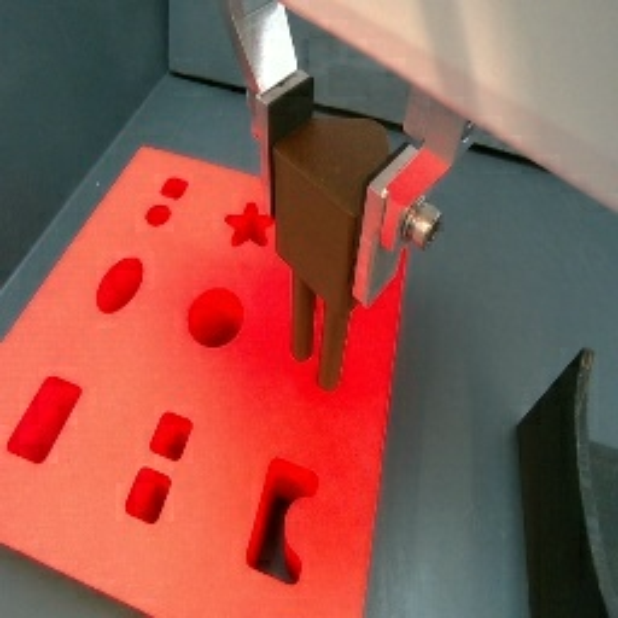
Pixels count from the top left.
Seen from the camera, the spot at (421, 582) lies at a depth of 218 millimetres.
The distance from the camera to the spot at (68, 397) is 227 millimetres.
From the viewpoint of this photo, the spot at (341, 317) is 151 millimetres away.
